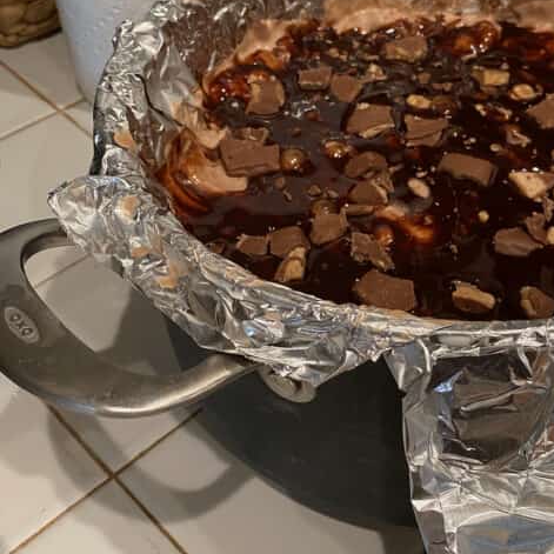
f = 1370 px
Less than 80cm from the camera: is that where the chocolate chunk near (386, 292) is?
yes
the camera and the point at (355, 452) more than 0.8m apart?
no
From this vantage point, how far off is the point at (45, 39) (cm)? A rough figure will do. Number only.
86
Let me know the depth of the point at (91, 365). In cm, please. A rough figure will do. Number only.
52
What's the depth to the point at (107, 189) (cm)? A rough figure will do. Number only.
54
